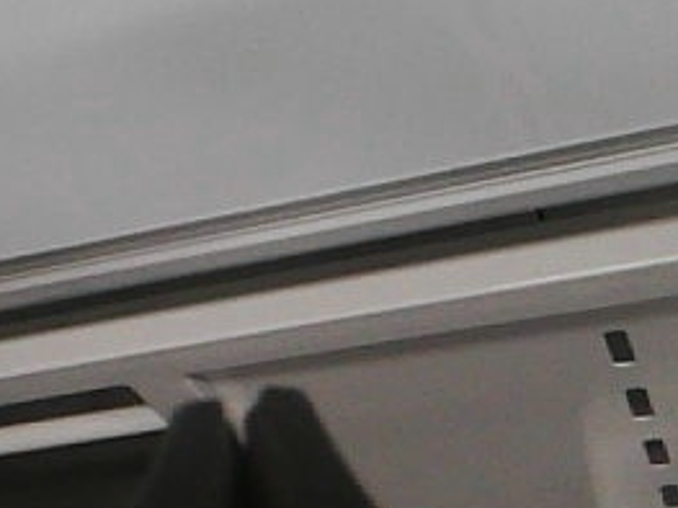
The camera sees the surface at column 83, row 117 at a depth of 12 inches.
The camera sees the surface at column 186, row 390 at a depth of 16 inches.
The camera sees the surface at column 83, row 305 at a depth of 15 inches.
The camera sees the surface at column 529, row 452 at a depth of 19 inches.
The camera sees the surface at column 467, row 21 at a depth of 11 inches.
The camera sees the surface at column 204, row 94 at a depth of 11 inches.
